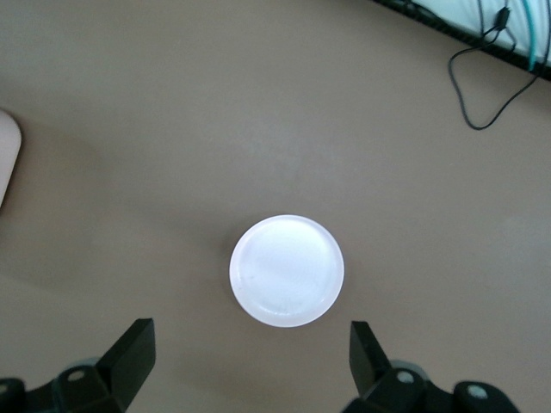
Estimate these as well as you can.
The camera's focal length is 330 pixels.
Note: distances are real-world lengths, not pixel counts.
Measure how far point (356, 109) and point (61, 188) are from each other. No need to be exact.

~50 centimetres

What distance separates point (452, 237) from the camera? No need to be exact.

~56 centimetres

Judge whether point (139, 273) lies more than 90 centimetres away from the camera.

no

How far away from the viewer does point (248, 95) sit? No need to be exact.

~54 centimetres

How far is it from point (452, 237) over to point (331, 324)? No need to be exact.

~25 centimetres

i need the depth for point (127, 72)
No need to be exact.

~53 centimetres

